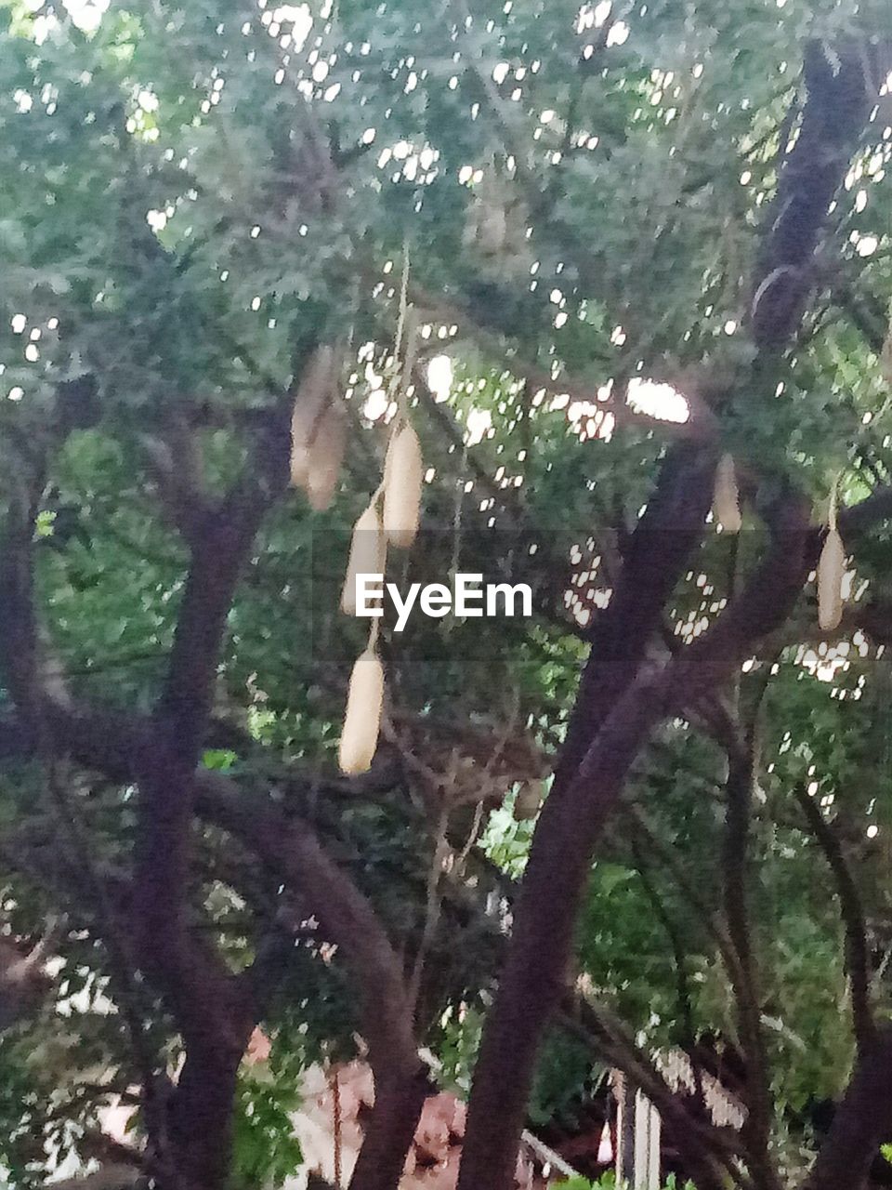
Q: Tell me how far into the scene the pale hanging fruit at pixel (310, 411) sits, measured from the camera. Round it. Reply in plain English.
A: 4.5 metres from the camera.
Q: Would you say the spot at (845, 172) sits under 2 metres away from the camera? True or false?
A: false
Q: Distance of the spot at (801, 510) from the lens? Round it. Reply in plain English.
A: I'd estimate 4.8 metres.
Q: Depth reading at the spot at (58, 735)? Round it. Reply in plain English.
A: Somewhere near 4.7 metres.
